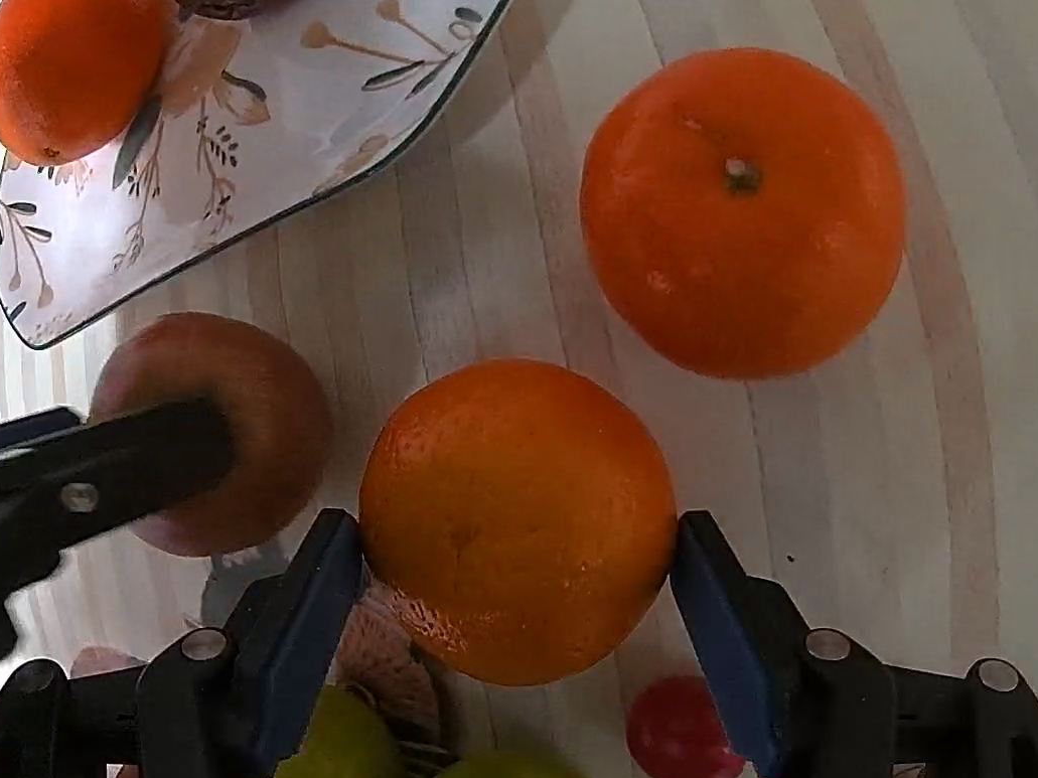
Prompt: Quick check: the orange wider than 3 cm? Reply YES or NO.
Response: YES

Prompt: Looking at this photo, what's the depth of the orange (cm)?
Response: 9.7 cm

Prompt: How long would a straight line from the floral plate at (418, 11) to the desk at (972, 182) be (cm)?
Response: 15.3 cm

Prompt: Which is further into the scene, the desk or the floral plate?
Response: the floral plate

